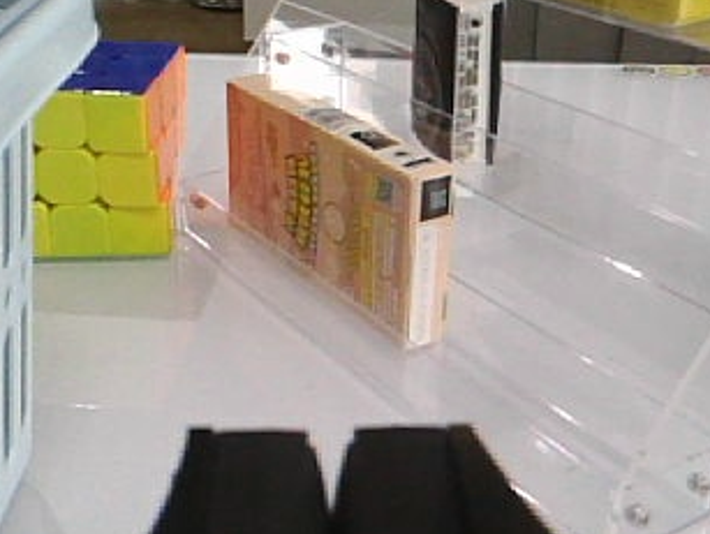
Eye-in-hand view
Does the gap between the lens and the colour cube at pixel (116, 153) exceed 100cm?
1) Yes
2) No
2)
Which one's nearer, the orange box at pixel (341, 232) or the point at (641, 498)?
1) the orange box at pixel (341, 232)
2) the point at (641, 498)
2)
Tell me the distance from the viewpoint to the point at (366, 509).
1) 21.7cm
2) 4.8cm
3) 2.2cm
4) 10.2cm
4)
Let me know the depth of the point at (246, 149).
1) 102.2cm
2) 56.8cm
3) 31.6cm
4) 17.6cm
2)
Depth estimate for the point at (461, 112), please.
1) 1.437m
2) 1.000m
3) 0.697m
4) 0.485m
4)
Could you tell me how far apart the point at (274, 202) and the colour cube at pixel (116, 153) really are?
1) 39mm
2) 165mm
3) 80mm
3)
